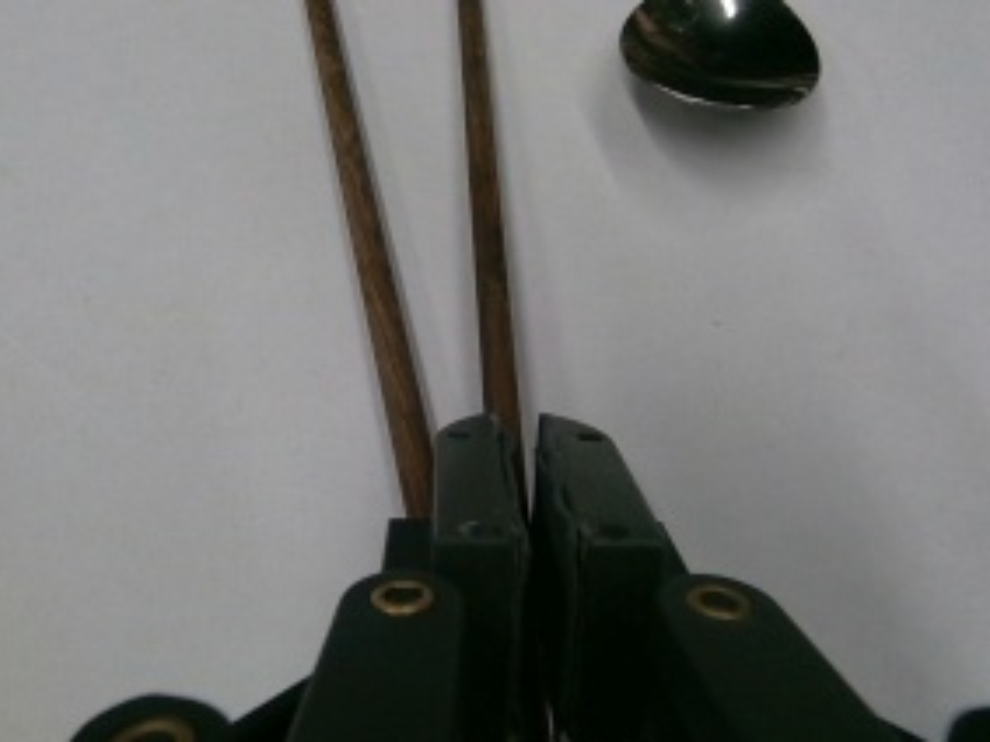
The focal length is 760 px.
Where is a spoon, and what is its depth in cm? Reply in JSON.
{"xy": [722, 50], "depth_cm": 13.2}
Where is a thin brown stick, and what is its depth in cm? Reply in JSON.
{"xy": [407, 421], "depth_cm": 12.1}
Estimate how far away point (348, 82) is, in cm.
14.8
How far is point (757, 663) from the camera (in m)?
0.060
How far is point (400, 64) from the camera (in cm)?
15.0
